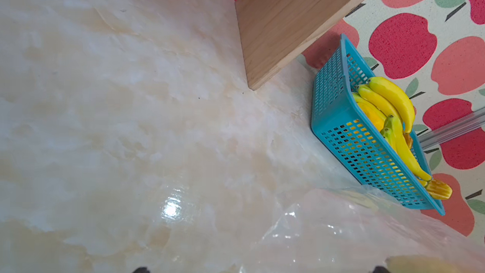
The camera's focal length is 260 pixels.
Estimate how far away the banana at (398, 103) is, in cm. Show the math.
Physical span ~ 14.0 cm
Edge pixels: (376, 76), (413, 122)
Span in the image = sqrt((413 - 376)**2 + (122 - 76)**2) = 59 px
Distance = focal length * physical span / span in the image = 260 * 14.0 / 59 = 61.7 cm
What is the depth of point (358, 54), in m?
0.608
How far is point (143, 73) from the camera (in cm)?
26.9
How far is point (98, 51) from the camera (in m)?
0.241
